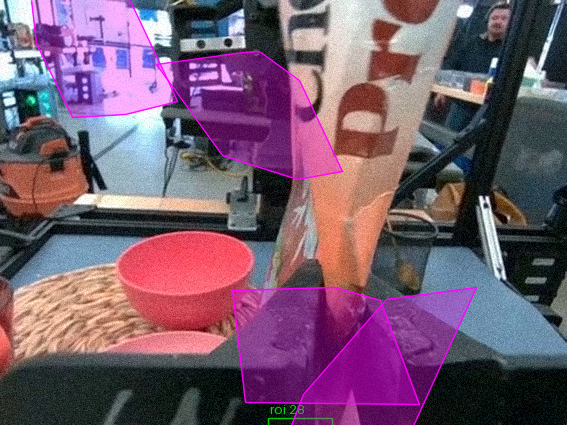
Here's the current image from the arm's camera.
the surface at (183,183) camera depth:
326.6 centimetres
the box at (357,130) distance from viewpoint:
6.8 centimetres
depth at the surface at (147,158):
356.1 centimetres
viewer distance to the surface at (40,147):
229.0 centimetres
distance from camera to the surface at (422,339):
6.2 centimetres
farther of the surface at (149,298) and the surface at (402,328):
the surface at (149,298)
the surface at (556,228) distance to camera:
77.1 centimetres
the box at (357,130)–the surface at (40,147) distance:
267.7 centimetres
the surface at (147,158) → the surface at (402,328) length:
375.5 centimetres
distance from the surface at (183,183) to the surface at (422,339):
332.9 centimetres
